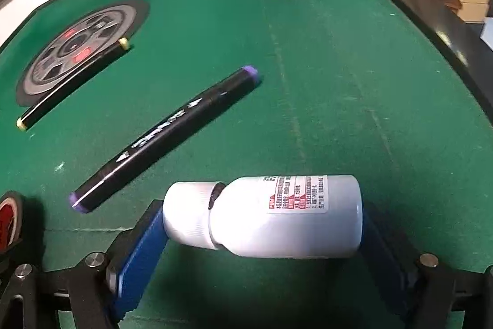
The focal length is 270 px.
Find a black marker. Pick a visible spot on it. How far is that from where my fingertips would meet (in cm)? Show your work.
Where the fingertips would meet: at (260, 206), depth ≈ 12.9 cm
Black marker: at (213, 101), depth ≈ 15.6 cm
Forward = object depth − fingertip depth = 15.6 − 12.9 = 2.7 cm
Right of the fingertips ≈ -2.7 cm
Down from the fingertips ≈ -5.4 cm
Total distance = √(forward² + right² + down²) = √(2.7² + (-2.7)² + (-5.4)²) = 6.6 cm
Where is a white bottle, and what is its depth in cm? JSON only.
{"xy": [307, 215], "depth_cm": 8.7}
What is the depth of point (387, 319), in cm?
8.1
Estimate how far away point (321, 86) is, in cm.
16.5
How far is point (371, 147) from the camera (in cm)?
13.3
